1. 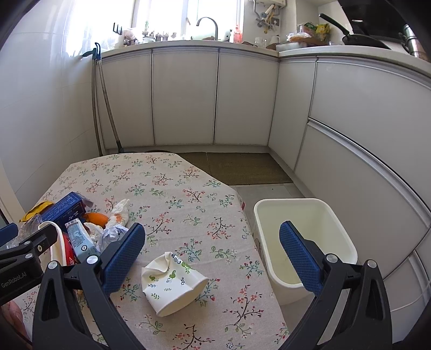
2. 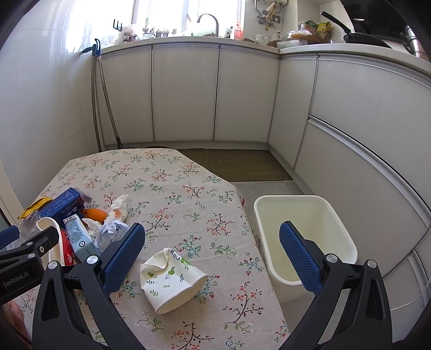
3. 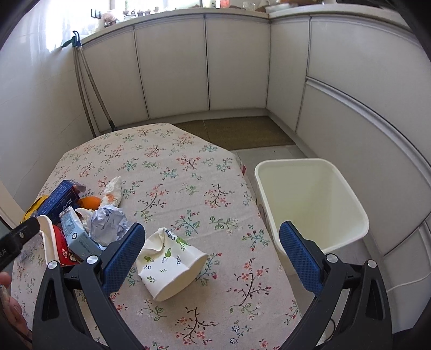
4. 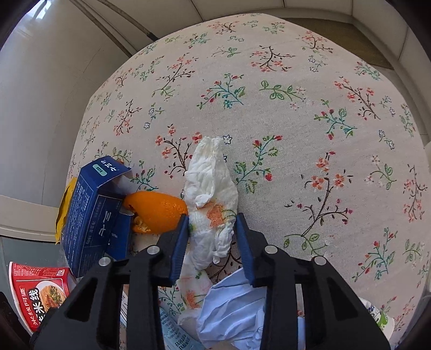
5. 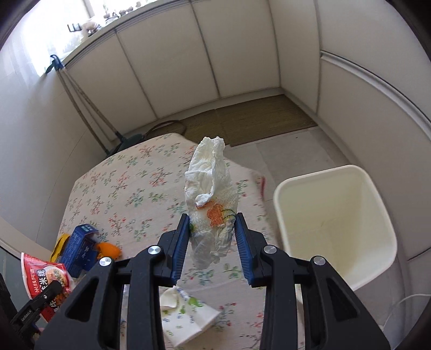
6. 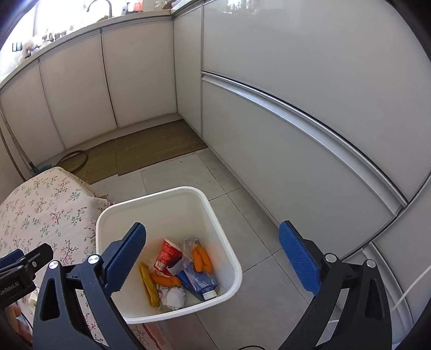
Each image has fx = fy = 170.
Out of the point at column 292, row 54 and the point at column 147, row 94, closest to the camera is the point at column 292, row 54.
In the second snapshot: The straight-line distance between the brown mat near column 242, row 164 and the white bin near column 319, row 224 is 71.1 centimetres.
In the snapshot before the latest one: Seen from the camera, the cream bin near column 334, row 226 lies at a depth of 36.3 centimetres.
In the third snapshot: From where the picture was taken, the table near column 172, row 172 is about 34.2 centimetres away.
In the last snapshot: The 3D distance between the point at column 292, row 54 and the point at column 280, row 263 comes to 56.6 centimetres.
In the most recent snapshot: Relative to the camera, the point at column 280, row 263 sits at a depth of 45.5 centimetres.
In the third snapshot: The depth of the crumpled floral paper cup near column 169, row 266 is 17.2 centimetres.
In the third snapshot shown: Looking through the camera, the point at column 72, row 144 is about 64.7 centimetres away.
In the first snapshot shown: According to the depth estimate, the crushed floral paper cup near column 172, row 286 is 18.0 centimetres from the camera.
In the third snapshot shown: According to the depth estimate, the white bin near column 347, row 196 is 28.0 centimetres from the camera.
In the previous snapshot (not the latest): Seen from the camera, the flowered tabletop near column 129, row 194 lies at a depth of 35.6 centimetres.
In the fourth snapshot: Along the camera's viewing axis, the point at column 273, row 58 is 14.4 centimetres out.
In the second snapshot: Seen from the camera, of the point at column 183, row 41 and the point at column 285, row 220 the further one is the point at column 183, row 41.
